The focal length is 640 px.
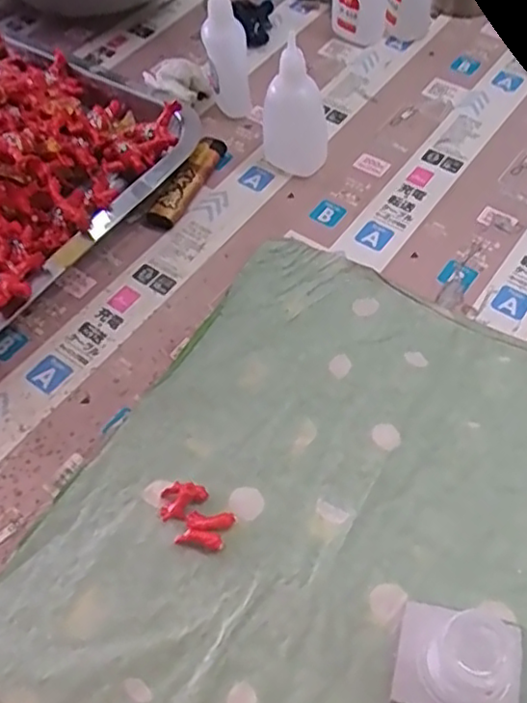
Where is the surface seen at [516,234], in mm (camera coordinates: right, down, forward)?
(160, -73, 394)

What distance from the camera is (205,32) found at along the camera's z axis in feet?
1.42

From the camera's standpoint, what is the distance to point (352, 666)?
270mm

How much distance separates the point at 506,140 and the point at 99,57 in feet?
1.05

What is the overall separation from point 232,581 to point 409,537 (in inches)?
3.37

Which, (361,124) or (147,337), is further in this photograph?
(361,124)

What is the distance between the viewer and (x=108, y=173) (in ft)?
1.43

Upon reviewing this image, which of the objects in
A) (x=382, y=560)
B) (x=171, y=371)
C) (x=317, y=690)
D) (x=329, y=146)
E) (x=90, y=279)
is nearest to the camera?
(x=317, y=690)

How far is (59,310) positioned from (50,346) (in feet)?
0.09

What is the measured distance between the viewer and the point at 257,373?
0.35m

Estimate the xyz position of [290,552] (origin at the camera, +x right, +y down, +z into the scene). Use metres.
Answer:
(0.013, 0.095, 0.300)

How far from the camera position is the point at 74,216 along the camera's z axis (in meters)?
0.39

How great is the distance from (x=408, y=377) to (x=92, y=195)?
0.732 feet

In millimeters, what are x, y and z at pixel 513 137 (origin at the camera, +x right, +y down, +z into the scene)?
(176, -150, 441)

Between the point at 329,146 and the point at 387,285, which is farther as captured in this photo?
the point at 329,146

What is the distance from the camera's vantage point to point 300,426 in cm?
33.6

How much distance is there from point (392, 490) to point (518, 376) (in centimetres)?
9.7

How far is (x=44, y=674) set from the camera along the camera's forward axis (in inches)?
11.00

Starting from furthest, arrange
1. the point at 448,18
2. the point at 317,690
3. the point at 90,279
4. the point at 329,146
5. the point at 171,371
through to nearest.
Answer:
the point at 448,18 > the point at 329,146 > the point at 90,279 > the point at 171,371 > the point at 317,690

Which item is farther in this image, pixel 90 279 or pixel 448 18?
pixel 448 18

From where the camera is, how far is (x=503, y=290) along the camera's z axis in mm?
372

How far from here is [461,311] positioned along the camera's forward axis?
0.37m

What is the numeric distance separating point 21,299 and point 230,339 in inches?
4.57
